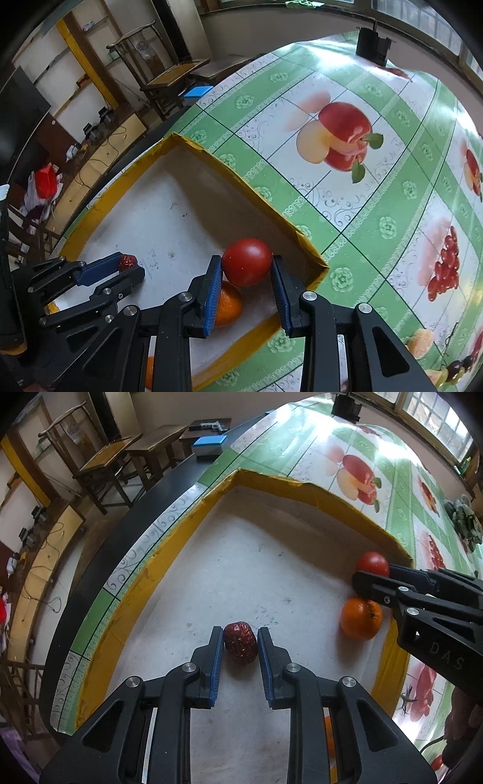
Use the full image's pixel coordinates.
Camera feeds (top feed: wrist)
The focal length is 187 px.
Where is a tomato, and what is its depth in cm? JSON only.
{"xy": [247, 261], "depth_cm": 10.8}
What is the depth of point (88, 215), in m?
0.15
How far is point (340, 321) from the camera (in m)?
0.06
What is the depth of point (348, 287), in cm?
12.4
